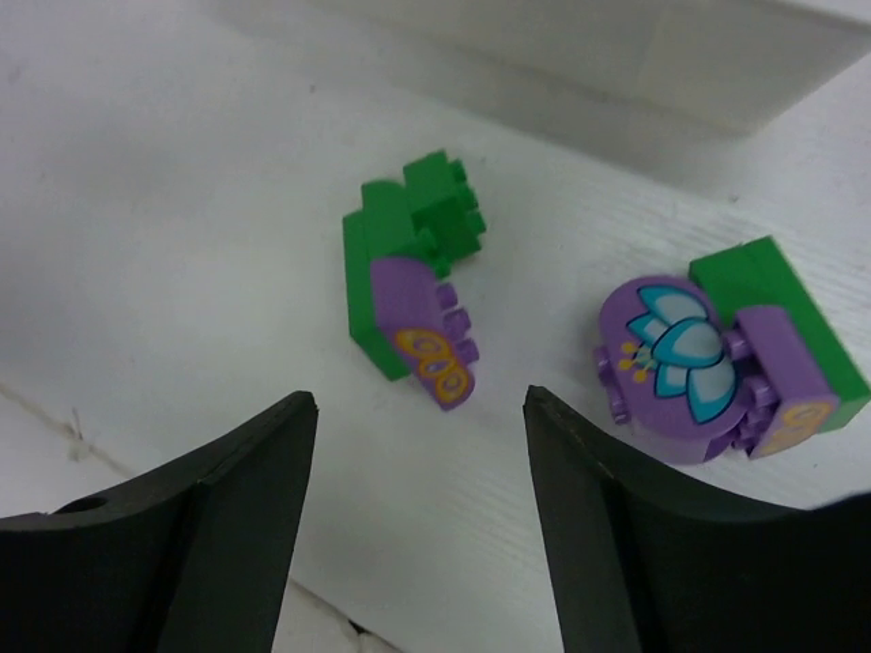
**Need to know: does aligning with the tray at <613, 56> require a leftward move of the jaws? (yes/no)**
no

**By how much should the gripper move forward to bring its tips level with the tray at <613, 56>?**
12.0 cm from the fingertips.

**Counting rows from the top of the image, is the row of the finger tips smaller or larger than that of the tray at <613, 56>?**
The row number is larger for the finger tips.

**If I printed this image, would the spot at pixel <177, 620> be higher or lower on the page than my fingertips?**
In the image, the spot at pixel <177, 620> appears lower than the fingertips.

